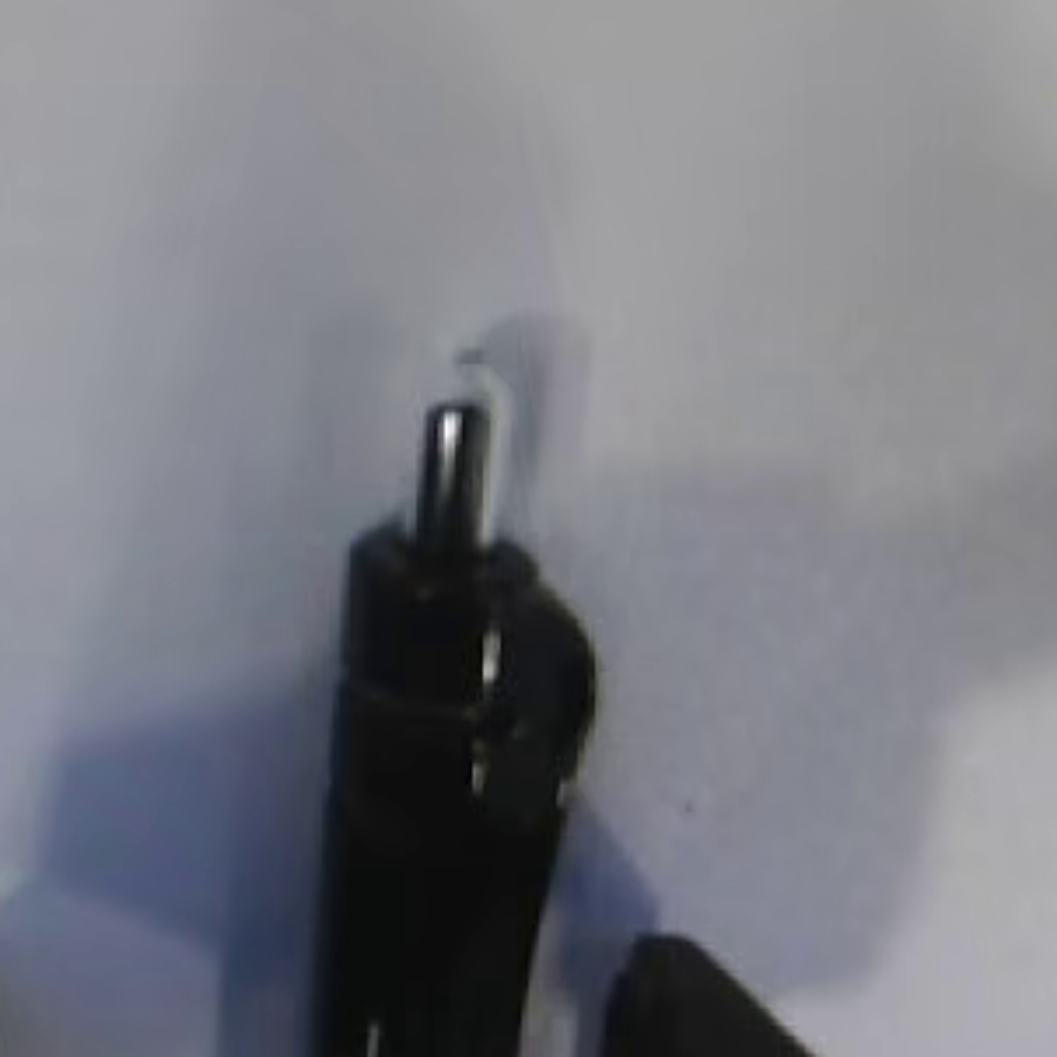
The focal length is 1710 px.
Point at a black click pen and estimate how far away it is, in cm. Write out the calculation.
Position in the image: (470, 673)
Endpoints: (316, 960), (525, 978)
Span in pixels = √((525 - 316)² + (978 - 960)²) = 210 px
Physical span ≈ 1.3 cm
Distance = focal length · physical span / span in pixels = 1710 · 1.3 / 210 = 10.6 cm
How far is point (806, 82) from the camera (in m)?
0.097
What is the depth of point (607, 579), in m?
0.108
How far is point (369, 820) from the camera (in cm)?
10.4
